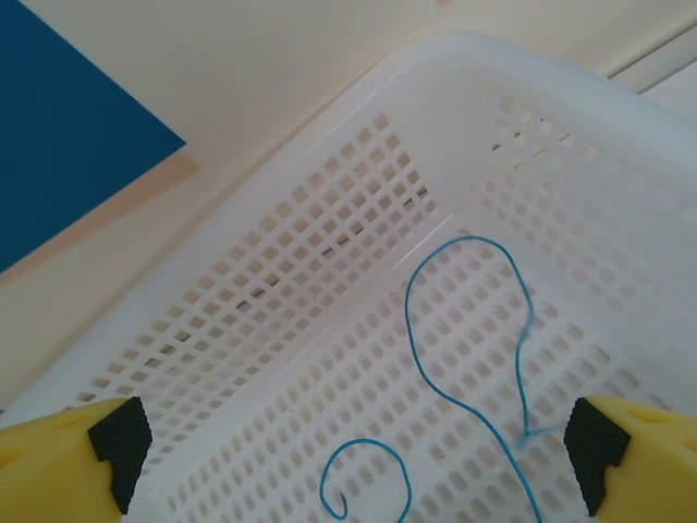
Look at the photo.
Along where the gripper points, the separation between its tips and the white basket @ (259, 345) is 5.3 inches.
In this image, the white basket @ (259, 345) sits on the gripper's left.
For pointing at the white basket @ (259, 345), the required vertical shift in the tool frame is down.
